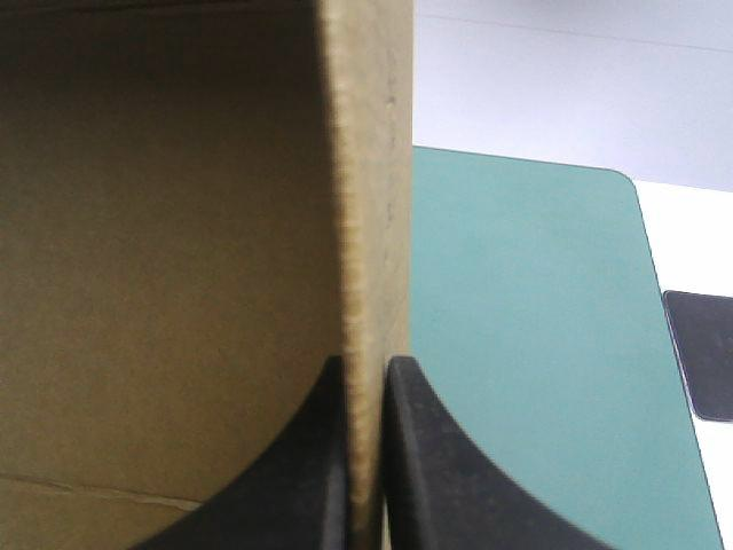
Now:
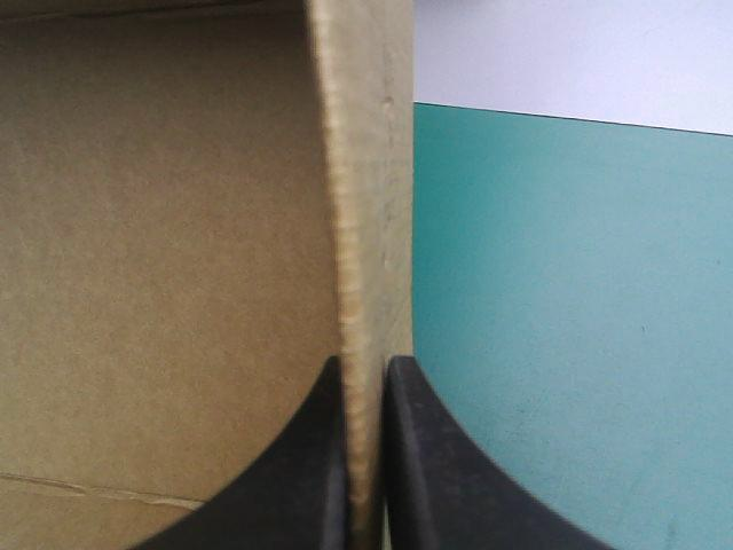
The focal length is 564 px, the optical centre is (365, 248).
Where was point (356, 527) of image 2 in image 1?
on the gripper
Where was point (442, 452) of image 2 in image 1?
on the gripper
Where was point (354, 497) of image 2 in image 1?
on the gripper
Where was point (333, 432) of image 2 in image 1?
on the gripper
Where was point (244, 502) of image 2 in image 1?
on the gripper
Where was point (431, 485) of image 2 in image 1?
on the gripper
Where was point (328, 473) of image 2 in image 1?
on the gripper
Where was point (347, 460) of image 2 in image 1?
on the gripper
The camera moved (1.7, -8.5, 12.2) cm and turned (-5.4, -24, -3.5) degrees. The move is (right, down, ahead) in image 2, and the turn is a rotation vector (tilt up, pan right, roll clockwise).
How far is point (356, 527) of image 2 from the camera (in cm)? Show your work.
In image 1: it moves with the camera, so can't triangulate
Depth by eye ~ 9.2 cm
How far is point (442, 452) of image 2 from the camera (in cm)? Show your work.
In image 1: it moves with the camera, so can't triangulate
Depth by eye ~ 8.2 cm
